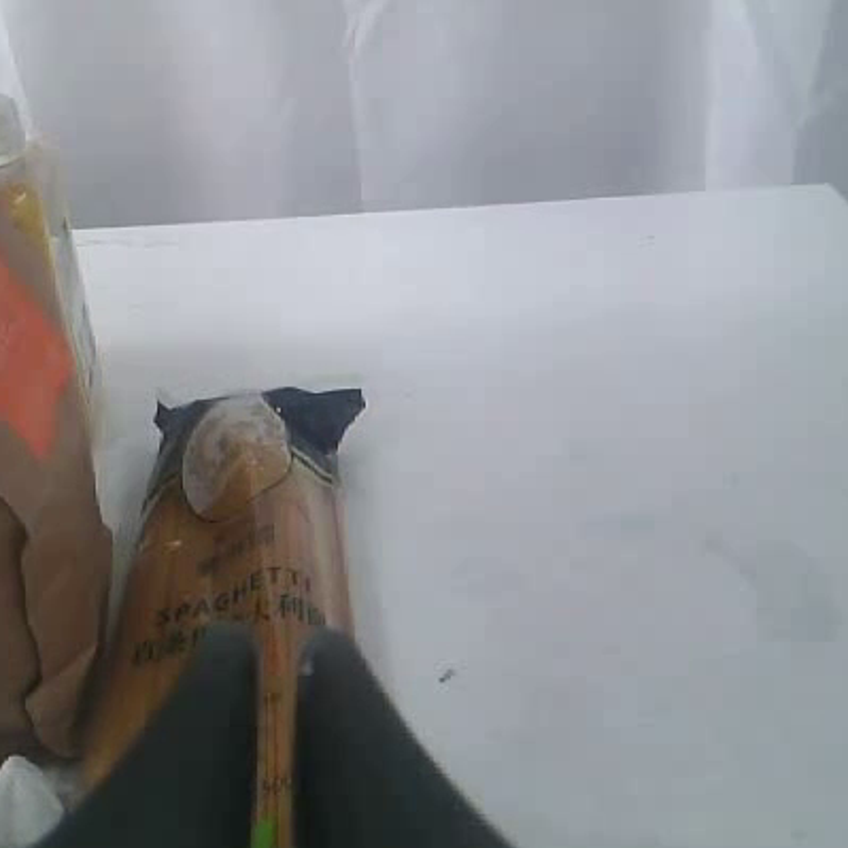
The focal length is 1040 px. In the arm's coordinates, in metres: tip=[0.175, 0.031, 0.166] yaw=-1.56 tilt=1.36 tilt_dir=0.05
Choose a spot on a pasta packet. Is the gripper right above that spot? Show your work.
Pasta packet: pixel (236, 526)
Going straight down, the gripper lands: below the image
Error right in the image ~ -0.036 m
Error up in the image ~ 0.213 m
Image right, in the arm's axes = (cos(yaw), sin(yaw)) = (cos(-1.56), sin(-1.56)) = (0.011, -1.000)
Image up, in the arm's axes = (-sin(yaw), cos(yaw)) = (1.000, 0.011)
Move = error right * image right + error up * image up = -0.036 * (0.011, -1.000) + 0.213 * (1.000, 0.011) = (0.213, 0.038) m
Goal = tip + move = (0.175, 0.031) + (0.213, 0.038) = (0.388, 0.069) m
Distance to move = sqrt(0.213**2 + 0.038**2) = 0.216 m
Lined up (within 0.02 m)? 0.216 >= 0.02, so no
